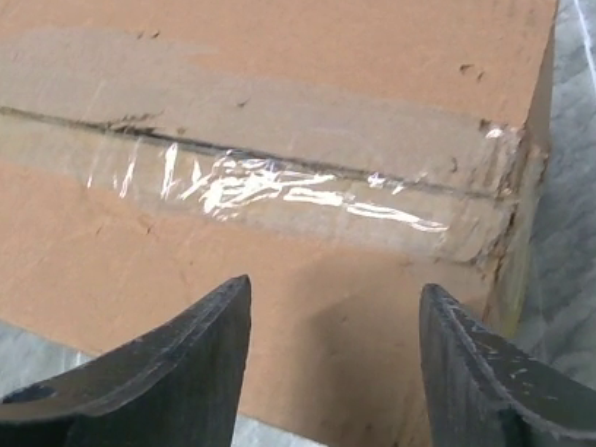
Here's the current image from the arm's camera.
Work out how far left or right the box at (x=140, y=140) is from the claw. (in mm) left by 78 millimeters
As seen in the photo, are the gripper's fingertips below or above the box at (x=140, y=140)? below
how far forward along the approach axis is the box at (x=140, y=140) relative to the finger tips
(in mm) ~82 millimeters
